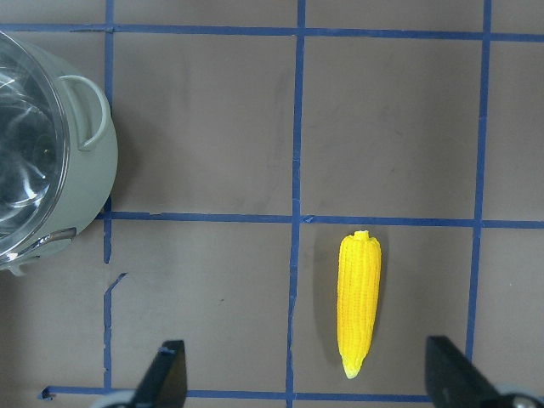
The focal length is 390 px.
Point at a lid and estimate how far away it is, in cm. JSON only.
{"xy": [32, 122], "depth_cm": 45.2}
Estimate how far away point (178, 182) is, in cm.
50.7
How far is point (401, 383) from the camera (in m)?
0.52
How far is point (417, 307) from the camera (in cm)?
51.6
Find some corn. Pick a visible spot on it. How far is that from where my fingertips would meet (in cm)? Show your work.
Where the fingertips would meet: pixel (303, 347), depth: about 16.0 cm
Corn: pixel (359, 259), depth: about 46.8 cm
Ahead = object depth - fingertip depth = 46.8 - 16.0 = 30.8 cm
Right of the fingertips: about 9.1 cm
Down from the fingertips: about 0.7 cm
Total distance = sqrt(ahead^2 + right^2 + down^2) = sqrt(30.8^2 + 9.1^2 + 0.7^2) = 32.1 cm
